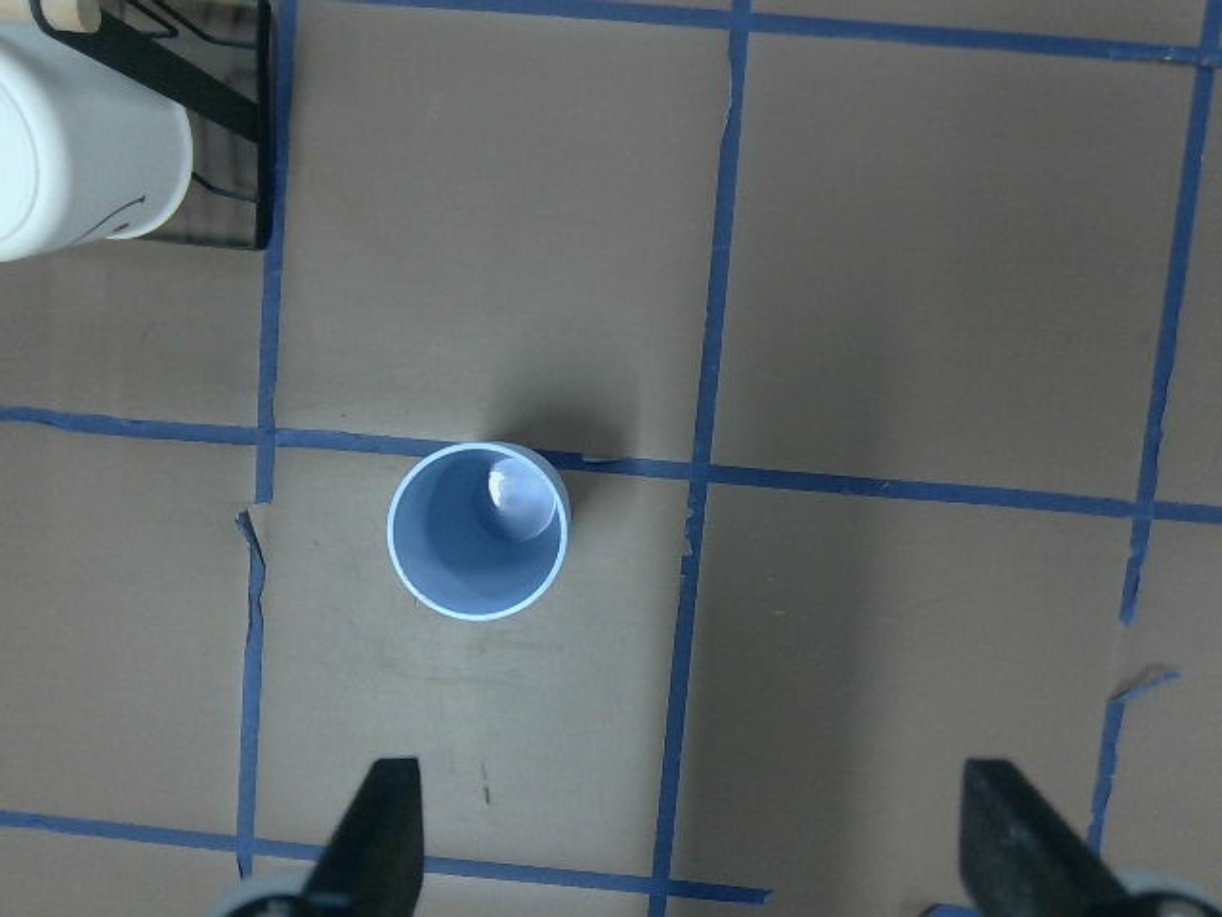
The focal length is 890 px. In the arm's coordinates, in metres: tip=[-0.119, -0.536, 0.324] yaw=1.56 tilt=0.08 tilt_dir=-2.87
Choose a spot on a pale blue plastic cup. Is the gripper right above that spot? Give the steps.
Pale blue plastic cup: at (478, 520)
Going straight down, the gripper lands at: (657, 544)
Offset right in the image ~ -0.097 m
Offset up in the image ~ 0.015 m
Image right, in the arm's axes = (cos(yaw), sin(yaw)) = (cos(1.56), sin(1.56)) = (0.011, 1.000)
Image up, in the arm's axes = (-sin(yaw), cos(yaw)) = (-1.000, 0.011)
Move = offset right * image right + offset up * image up = -0.097 * (0.011, 1.000) + 0.015 * (-1.000, 0.011) = (-0.016, -0.097) m
Target = tip + move = (-0.119, -0.536) + (-0.016, -0.097) = (-0.135, -0.633) m
Length of the move = sqrt((-0.016)**2 + (-0.097)**2) = 0.098 m
Lined up (within 0.02 m)? 0.098 >= 0.02, so no
